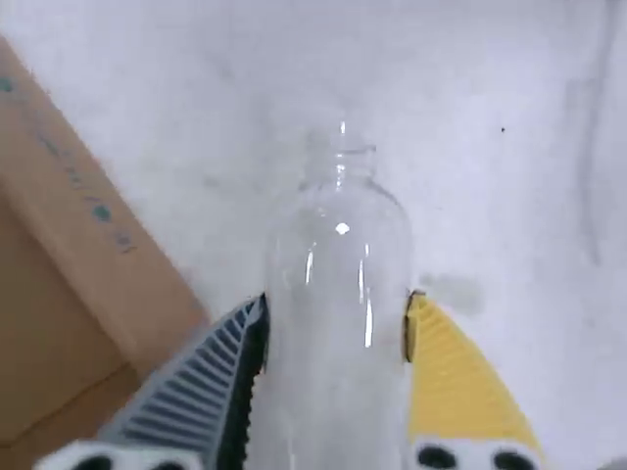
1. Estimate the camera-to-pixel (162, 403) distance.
9.6 cm
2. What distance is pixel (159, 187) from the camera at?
16.3 cm
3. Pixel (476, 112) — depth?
16.6 cm
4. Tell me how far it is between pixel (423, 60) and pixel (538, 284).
9.7 cm
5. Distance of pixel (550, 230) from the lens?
17.2 cm
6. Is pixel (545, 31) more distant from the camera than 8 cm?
yes
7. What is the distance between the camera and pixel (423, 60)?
16.4 cm
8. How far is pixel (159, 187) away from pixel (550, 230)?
14.9 cm
